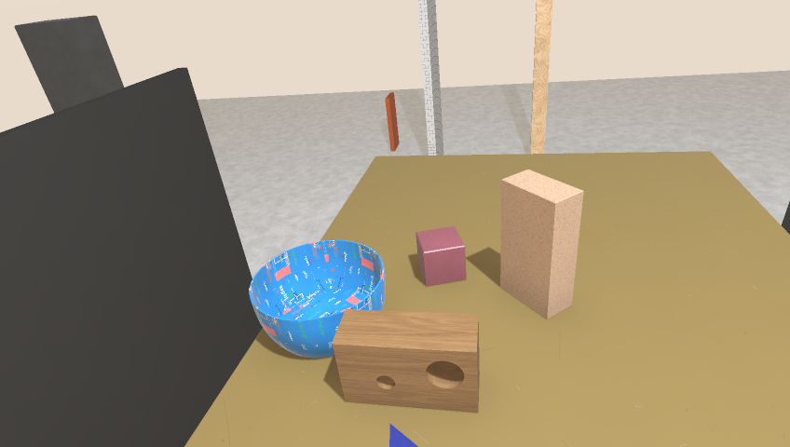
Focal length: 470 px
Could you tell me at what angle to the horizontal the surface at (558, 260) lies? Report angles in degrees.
Around 90°

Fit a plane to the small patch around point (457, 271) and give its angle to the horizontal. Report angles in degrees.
Around 90°

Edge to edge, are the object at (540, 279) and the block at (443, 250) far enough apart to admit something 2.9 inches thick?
No

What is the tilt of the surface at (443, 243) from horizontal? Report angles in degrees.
Around 1°

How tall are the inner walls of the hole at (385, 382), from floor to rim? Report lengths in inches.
Around 0.2 inches

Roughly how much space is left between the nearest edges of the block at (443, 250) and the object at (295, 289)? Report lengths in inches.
Around 1.9 inches

